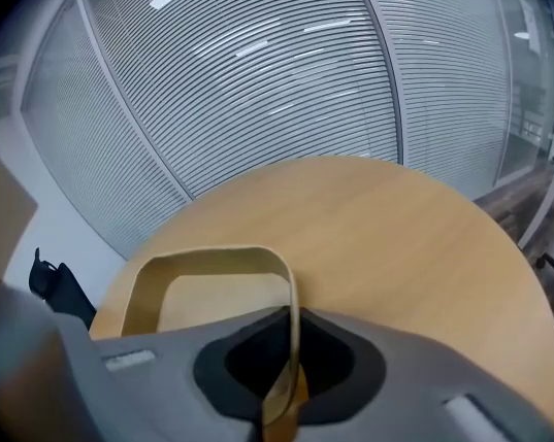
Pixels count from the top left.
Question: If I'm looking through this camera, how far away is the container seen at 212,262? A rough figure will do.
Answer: 15cm

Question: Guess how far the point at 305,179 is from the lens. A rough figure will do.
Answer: 37cm

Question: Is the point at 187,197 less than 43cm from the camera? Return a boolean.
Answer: false

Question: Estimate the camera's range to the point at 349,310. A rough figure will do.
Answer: 12cm

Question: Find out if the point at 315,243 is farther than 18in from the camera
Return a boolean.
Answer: false

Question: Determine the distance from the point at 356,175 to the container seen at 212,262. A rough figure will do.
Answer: 30cm

